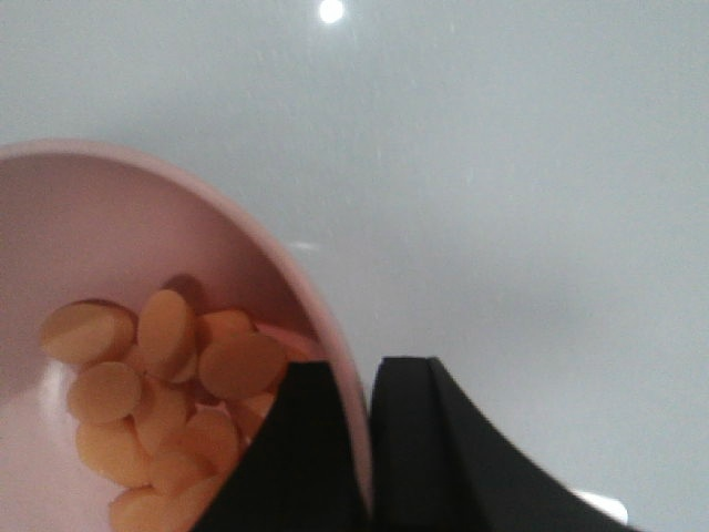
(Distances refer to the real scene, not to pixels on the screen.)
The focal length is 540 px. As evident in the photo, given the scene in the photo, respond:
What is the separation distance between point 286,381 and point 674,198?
145 millimetres

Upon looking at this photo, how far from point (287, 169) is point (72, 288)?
84 mm

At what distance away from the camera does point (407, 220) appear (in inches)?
7.54

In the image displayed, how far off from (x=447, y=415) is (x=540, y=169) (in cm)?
11.9

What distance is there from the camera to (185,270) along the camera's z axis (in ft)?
0.491

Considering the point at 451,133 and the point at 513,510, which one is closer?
the point at 513,510

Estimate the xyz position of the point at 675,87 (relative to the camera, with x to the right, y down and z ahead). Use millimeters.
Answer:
(107, -55, 181)

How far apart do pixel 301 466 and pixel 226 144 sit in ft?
0.488

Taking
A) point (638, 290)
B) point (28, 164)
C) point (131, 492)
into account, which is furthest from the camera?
point (638, 290)

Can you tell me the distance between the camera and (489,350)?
18.4 centimetres

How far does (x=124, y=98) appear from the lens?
0.699 ft

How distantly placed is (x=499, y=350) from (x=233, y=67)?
0.463 ft

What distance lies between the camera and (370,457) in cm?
8.9

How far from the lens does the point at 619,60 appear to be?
18.5 cm

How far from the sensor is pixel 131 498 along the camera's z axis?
0.148 metres

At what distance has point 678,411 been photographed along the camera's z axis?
17.3 cm

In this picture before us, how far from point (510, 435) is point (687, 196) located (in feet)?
0.316

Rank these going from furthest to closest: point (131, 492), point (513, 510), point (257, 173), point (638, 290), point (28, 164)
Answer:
point (257, 173) > point (638, 290) > point (131, 492) > point (28, 164) > point (513, 510)

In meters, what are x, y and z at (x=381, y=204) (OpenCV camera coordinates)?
(0.011, -0.017, 0.193)

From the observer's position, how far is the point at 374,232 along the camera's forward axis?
0.633 feet

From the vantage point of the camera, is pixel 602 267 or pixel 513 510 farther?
pixel 602 267

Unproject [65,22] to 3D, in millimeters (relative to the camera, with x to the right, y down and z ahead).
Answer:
(-114, -92, 220)

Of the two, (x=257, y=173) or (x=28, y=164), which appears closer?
(x=28, y=164)
